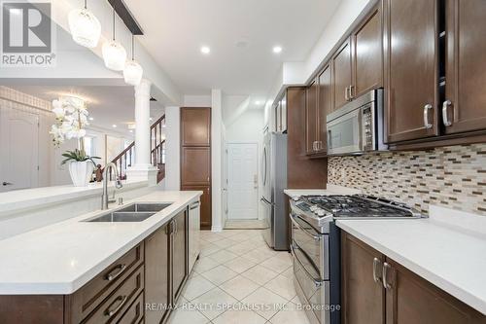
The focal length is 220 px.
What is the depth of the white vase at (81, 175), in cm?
187.8
